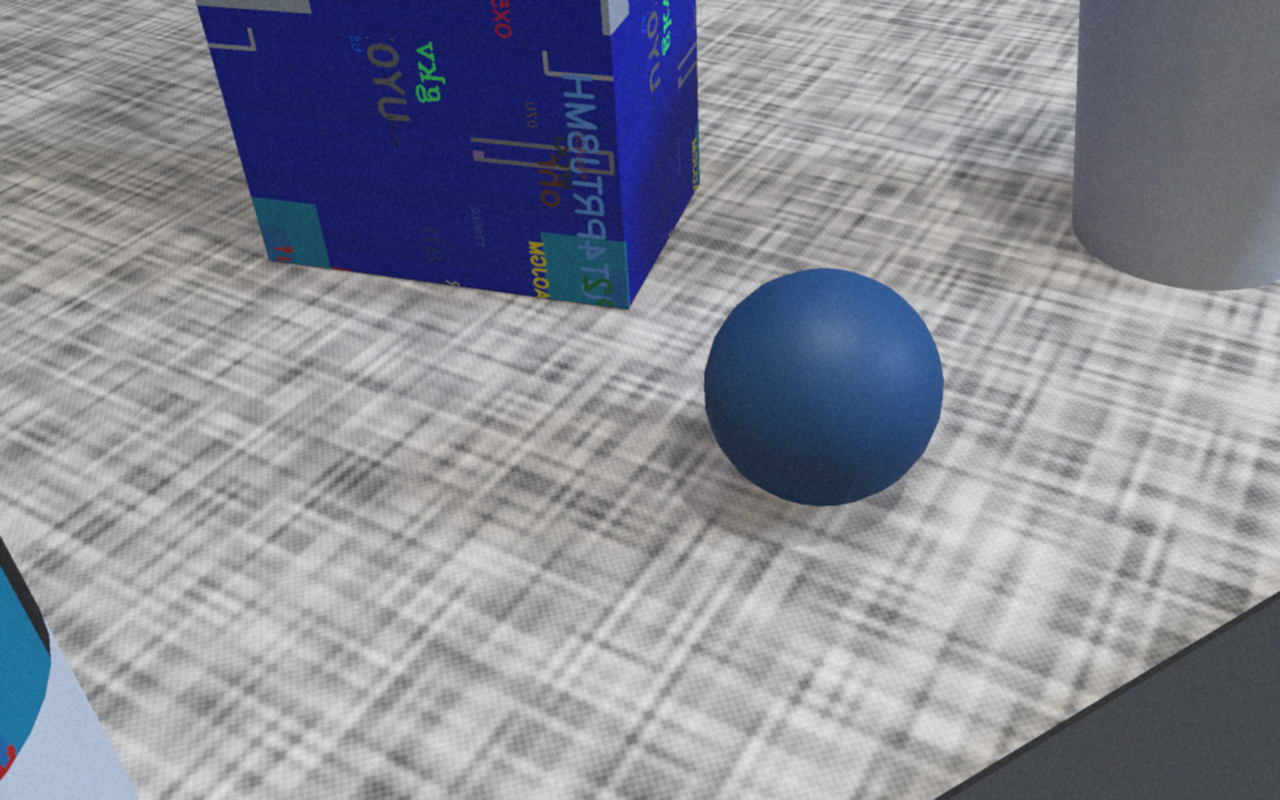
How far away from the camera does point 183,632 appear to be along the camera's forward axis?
20.6 cm

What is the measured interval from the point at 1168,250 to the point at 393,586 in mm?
184

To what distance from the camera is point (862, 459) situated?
199 millimetres

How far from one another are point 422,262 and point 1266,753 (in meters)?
0.20

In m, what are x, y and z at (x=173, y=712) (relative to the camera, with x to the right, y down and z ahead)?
(-0.075, 0.050, 0.193)

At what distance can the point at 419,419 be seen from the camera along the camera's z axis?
249 mm

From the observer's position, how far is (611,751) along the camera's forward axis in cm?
18.3

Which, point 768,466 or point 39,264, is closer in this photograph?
point 768,466

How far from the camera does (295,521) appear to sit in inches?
8.91

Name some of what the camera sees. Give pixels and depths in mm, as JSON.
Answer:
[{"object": "ball", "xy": [823, 387], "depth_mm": 195}]

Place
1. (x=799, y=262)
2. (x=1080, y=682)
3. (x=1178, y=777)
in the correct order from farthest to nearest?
(x=799, y=262), (x=1080, y=682), (x=1178, y=777)

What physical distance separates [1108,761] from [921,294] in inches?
5.30

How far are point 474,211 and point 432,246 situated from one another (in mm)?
17

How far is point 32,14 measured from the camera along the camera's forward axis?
1.492 ft

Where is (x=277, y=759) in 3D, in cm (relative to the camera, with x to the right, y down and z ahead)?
(-5.6, 5.6, 18.5)

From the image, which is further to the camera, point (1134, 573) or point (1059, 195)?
point (1059, 195)

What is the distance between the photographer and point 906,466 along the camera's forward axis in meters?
0.21

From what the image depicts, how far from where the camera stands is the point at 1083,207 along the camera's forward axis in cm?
28.3
